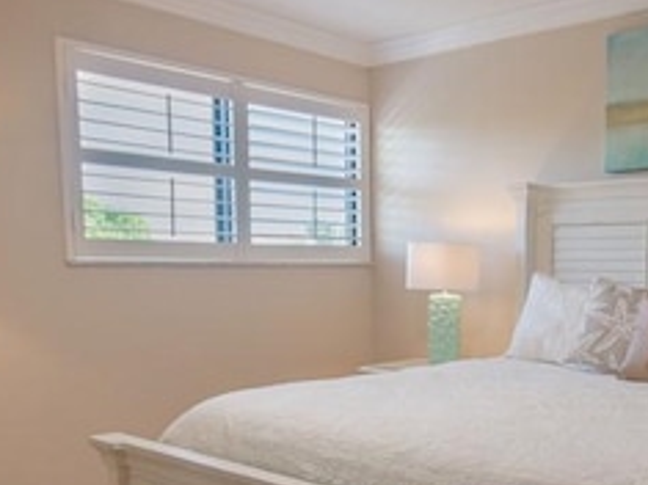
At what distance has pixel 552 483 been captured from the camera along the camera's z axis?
1.61 metres

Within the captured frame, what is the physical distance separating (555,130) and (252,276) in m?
1.69

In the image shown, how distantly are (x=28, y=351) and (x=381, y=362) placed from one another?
194 centimetres

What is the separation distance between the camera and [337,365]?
4.77 meters

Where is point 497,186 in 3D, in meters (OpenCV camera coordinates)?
(0.91, -0.29, 4.33)

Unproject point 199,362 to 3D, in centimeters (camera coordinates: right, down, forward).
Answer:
(-59, 60, 420)

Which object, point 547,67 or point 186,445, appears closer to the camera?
point 186,445

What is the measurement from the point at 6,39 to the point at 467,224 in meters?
2.23

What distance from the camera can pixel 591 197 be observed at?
3.81 m

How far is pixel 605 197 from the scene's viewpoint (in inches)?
148

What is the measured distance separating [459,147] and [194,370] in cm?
179

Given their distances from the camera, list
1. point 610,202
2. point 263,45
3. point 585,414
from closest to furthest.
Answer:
point 585,414, point 610,202, point 263,45

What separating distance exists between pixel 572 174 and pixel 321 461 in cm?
241

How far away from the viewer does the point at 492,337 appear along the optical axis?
4257mm

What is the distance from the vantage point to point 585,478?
1.60m

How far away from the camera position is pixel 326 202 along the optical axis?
15.8ft

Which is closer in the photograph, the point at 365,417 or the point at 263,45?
the point at 365,417

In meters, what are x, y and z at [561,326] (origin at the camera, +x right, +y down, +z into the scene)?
(0.96, 0.34, 3.27)

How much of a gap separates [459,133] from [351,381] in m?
2.03

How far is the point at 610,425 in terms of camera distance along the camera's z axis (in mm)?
2006

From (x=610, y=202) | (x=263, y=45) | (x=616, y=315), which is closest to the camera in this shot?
(x=616, y=315)

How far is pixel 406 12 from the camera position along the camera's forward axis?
4.29 m

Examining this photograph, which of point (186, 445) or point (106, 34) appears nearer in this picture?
point (186, 445)
